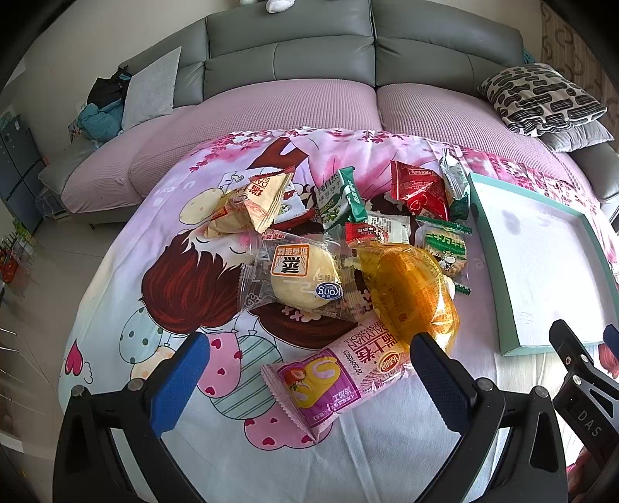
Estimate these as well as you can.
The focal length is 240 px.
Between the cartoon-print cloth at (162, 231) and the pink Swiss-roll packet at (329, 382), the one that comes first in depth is the pink Swiss-roll packet.
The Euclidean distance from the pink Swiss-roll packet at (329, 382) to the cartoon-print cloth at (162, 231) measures 271 mm.
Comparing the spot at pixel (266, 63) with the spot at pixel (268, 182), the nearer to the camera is the spot at pixel (268, 182).
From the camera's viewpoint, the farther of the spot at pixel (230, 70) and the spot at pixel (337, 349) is the spot at pixel (230, 70).
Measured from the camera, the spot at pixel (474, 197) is 228 mm away.
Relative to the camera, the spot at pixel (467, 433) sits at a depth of 43 mm.
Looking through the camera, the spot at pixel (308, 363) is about 147 mm away.
